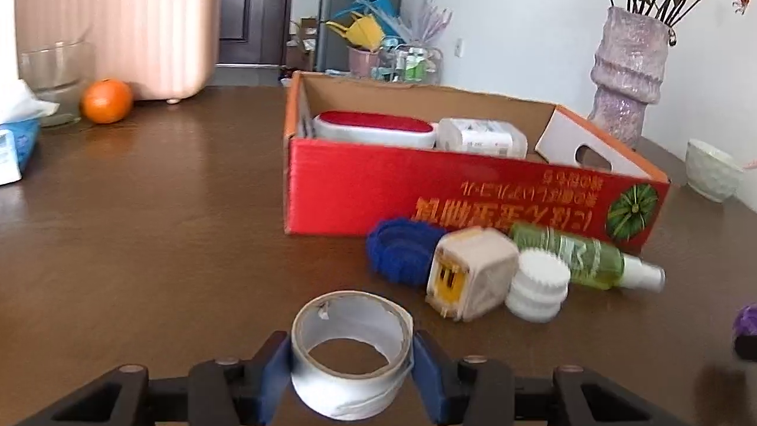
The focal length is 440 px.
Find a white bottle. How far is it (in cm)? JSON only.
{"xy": [480, 137], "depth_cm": 42.5}
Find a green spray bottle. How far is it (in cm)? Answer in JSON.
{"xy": [580, 255], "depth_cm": 27.5}
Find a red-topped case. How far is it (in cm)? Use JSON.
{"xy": [374, 128], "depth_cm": 44.3}
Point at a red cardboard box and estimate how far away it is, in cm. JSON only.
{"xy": [474, 187], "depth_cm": 29.7}
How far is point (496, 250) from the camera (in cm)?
24.1
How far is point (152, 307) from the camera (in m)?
0.225
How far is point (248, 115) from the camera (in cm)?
52.5
